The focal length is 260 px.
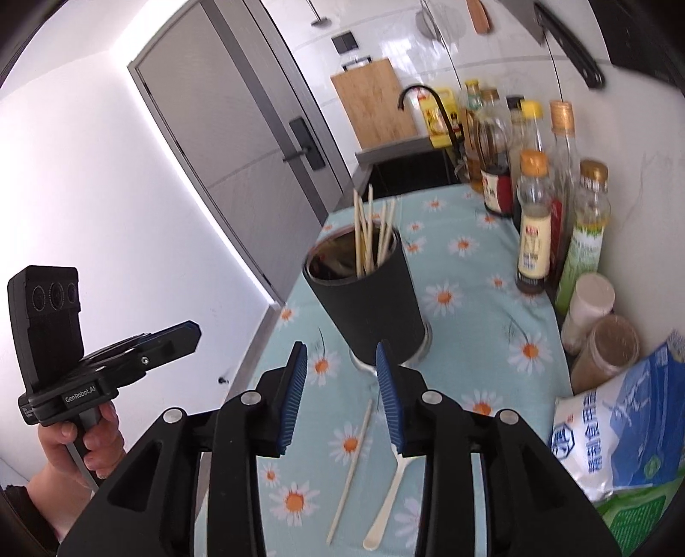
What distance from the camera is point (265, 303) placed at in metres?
1.98

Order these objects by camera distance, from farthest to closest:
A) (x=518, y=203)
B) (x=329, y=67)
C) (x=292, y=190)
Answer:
(x=292, y=190) → (x=329, y=67) → (x=518, y=203)

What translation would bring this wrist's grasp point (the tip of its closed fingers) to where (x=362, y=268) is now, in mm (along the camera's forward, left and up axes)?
(176, -26, 55)

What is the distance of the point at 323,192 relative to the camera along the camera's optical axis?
4.212 feet

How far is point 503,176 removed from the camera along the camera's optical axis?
0.39 meters

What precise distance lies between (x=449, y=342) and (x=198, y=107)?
5.005 feet

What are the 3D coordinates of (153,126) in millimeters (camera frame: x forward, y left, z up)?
(1087, 1140, 972)

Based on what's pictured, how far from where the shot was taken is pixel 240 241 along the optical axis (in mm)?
1643

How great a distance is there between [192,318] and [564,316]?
5.354 ft

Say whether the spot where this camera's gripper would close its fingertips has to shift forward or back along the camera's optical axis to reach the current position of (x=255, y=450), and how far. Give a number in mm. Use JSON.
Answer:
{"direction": "back", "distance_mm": 65}

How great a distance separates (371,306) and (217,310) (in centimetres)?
154.4

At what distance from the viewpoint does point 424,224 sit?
0.54m

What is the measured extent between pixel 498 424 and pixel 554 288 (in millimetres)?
344

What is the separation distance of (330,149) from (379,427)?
1.15 m

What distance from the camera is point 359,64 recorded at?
775mm

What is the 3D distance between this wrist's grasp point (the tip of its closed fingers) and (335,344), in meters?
0.28

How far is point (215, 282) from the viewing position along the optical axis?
1.56 metres

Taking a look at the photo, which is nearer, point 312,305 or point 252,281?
point 312,305

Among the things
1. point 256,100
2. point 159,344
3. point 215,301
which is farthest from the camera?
point 215,301

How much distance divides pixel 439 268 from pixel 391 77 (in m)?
0.86

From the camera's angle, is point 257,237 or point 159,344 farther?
point 257,237

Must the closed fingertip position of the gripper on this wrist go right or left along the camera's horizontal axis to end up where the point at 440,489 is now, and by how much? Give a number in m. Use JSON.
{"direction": "right", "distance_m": 0.022}

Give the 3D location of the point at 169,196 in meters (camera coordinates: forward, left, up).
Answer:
(1.262, 1.010, 0.526)

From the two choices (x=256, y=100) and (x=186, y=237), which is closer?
(x=256, y=100)

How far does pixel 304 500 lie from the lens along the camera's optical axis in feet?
0.76

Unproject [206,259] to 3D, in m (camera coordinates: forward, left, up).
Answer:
(1.514, 0.840, 0.157)

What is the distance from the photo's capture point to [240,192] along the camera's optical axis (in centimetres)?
138.1
